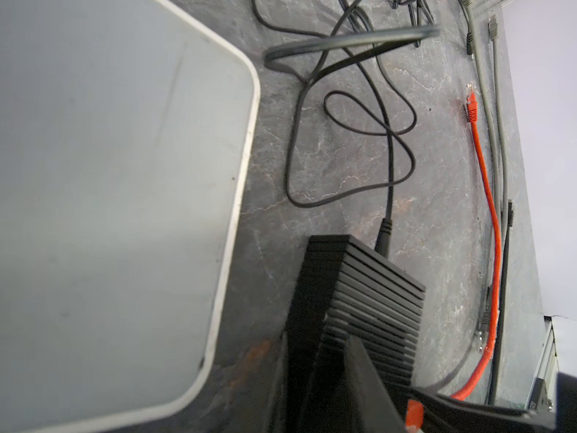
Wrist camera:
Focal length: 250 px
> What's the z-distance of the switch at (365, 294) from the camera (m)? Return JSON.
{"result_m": 0.101}
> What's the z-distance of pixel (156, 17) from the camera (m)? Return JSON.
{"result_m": 0.072}
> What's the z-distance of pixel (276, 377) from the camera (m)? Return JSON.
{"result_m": 0.074}
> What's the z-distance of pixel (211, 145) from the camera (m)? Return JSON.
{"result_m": 0.078}
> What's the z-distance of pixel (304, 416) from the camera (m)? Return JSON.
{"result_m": 0.080}
